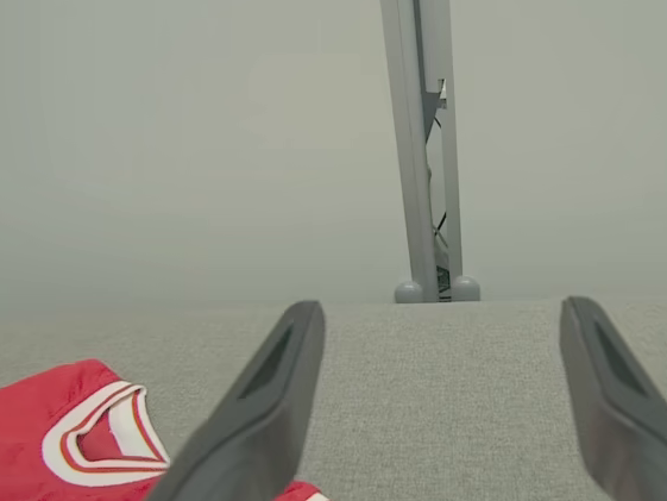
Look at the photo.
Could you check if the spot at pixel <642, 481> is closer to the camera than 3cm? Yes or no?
no
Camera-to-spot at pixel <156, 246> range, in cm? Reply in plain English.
From where the picture was taken, the spot at pixel <156, 246> is about 83.2cm away.
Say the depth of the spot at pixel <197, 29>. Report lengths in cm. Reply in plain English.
From where the picture was taken, the spot at pixel <197, 29> is about 70.1cm away.
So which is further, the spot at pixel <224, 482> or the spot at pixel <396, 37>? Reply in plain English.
Checking the spot at pixel <224, 482> against the spot at pixel <396, 37>, the farther from the camera turns out to be the spot at pixel <396, 37>.
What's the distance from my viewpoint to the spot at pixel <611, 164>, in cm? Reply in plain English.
The picture puts the spot at pixel <611, 164> at a depth of 66.3cm.
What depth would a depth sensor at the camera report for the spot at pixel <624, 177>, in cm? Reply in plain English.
The picture puts the spot at pixel <624, 177> at a depth of 66.7cm.
